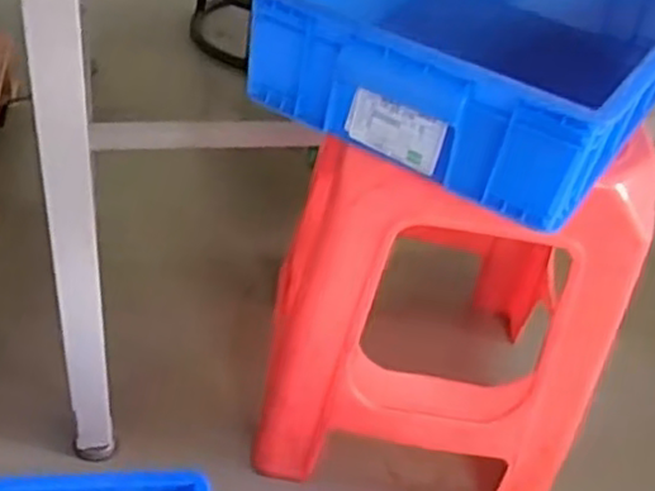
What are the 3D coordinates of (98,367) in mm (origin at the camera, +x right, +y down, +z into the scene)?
(-244, 130, 821)

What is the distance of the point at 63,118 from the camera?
60.5 cm

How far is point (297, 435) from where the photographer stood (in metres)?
0.878

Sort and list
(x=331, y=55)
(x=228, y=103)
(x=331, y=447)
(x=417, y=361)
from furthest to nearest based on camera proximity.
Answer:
(x=228, y=103) > (x=417, y=361) > (x=331, y=447) > (x=331, y=55)

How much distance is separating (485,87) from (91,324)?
0.438 metres

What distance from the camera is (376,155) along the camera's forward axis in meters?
0.695

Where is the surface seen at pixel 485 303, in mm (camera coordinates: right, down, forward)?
(226, 84, 1169)

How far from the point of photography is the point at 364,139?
66.6cm

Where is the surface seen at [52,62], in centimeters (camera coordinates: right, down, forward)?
(-20.3, -13.5, 57.2)

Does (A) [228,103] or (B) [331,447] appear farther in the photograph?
(A) [228,103]

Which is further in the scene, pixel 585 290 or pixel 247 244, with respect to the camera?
pixel 247 244

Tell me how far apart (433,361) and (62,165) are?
80.3cm

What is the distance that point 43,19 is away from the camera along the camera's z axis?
1.799ft

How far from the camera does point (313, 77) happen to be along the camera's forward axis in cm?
65.5

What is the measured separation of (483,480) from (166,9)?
1.223 m

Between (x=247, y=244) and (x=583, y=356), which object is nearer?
(x=583, y=356)

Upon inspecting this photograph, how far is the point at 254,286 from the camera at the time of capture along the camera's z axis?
1144mm

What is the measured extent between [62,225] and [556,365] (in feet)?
1.586

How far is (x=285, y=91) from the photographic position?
2.230 feet

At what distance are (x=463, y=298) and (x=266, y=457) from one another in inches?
17.19

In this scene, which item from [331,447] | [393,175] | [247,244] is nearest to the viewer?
[393,175]

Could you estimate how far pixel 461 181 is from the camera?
625mm

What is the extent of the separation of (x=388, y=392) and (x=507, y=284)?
0.362 m
